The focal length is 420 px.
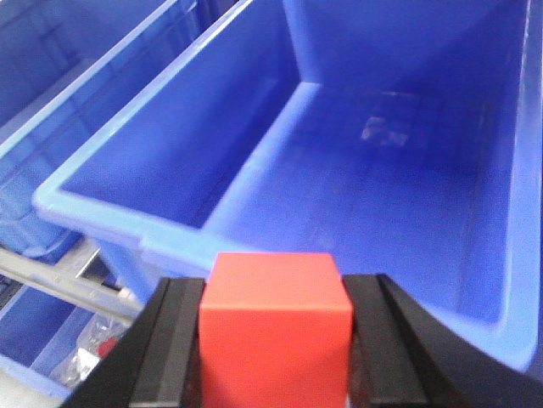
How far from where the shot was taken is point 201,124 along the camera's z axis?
0.502 m

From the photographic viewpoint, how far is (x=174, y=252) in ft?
0.896

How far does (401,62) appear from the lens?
1.999 ft

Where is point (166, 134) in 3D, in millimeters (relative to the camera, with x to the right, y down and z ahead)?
(-111, -59, 447)

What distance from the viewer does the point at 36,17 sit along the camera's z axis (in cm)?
72.6

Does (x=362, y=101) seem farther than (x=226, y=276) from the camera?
Yes

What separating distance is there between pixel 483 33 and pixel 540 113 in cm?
26.0

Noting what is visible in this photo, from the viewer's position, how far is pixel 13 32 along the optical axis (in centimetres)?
69.7

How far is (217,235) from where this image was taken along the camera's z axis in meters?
0.490

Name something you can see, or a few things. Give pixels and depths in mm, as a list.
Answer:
- open blue bin (94,212): 309 mm
- red cube (277,318): 89 mm
- metal strut (52,277): 501 mm

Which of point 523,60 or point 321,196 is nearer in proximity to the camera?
point 523,60

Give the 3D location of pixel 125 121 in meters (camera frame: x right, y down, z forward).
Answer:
(-0.136, -0.064, 0.393)

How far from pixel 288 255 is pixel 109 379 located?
2.42 inches

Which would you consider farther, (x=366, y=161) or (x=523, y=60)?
(x=366, y=161)

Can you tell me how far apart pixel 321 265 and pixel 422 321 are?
0.112 feet

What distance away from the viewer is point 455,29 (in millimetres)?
551

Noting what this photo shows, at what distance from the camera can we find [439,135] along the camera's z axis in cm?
56.5

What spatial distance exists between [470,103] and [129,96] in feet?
1.534
